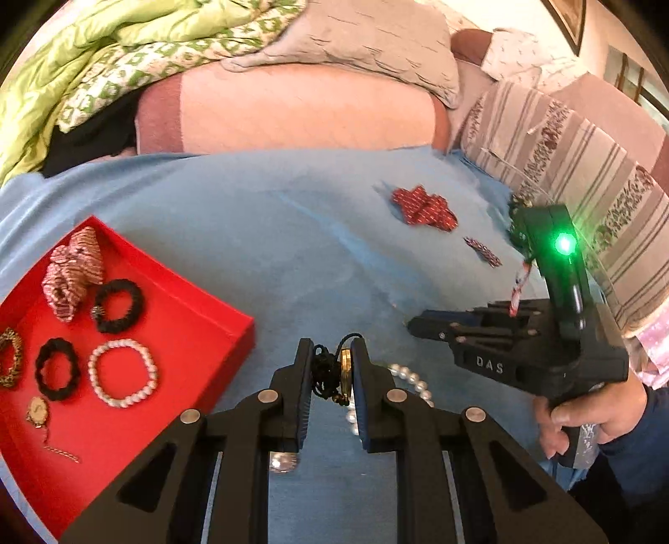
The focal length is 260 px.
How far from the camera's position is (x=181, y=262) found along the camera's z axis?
21.6cm

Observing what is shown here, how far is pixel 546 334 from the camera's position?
11.0 centimetres

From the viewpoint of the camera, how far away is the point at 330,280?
241 millimetres

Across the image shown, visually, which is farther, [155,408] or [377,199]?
[377,199]

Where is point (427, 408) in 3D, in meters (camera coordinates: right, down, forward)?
(0.030, 0.041, 0.071)

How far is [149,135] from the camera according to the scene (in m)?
0.344

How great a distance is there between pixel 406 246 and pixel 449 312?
12.0 centimetres

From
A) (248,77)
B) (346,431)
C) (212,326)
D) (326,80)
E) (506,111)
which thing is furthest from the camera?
(506,111)

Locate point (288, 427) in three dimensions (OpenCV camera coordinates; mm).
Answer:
(-14, 46, 69)

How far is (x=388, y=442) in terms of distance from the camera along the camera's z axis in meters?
0.066

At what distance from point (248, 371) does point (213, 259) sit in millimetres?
118

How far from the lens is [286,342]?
0.190 metres

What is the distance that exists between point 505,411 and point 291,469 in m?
0.188

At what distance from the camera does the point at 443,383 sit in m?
0.187

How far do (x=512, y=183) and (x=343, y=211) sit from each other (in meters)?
0.562

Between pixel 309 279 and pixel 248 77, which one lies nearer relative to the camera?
pixel 309 279

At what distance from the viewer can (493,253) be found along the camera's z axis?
34.1cm
